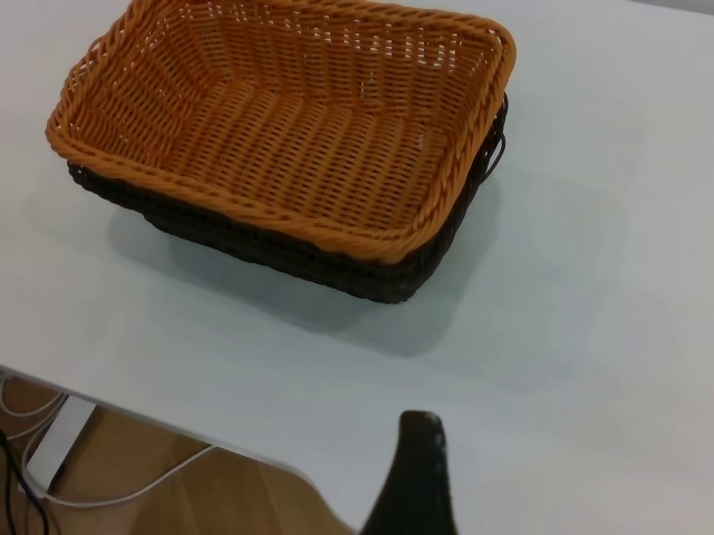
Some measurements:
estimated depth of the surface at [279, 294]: 54.8 cm
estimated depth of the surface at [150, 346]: 53.3 cm
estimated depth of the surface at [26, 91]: 69.0 cm
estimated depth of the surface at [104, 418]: 141.2 cm
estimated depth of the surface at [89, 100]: 51.0 cm
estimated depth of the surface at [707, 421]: 47.1 cm
